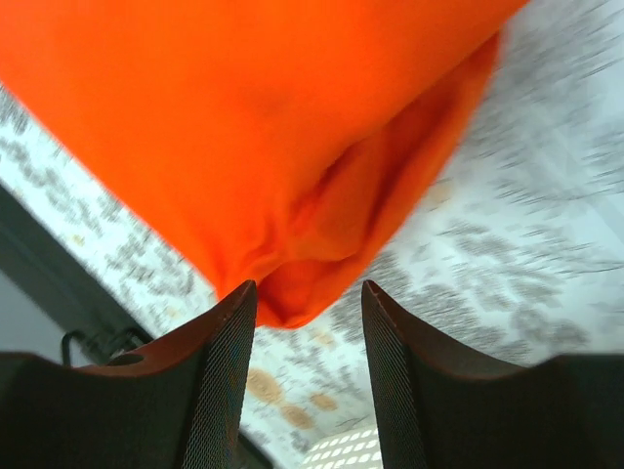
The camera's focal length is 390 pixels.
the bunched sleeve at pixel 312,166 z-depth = 16.9 cm.
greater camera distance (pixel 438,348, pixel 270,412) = Pixel 270,412.
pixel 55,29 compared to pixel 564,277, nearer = Pixel 564,277.
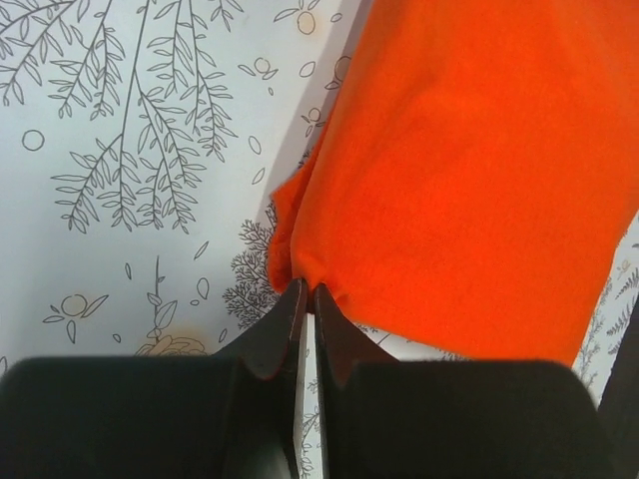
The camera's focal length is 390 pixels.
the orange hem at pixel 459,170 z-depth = 17.8 cm.
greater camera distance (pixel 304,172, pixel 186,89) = Pixel 304,172.
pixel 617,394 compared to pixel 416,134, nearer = Pixel 416,134.
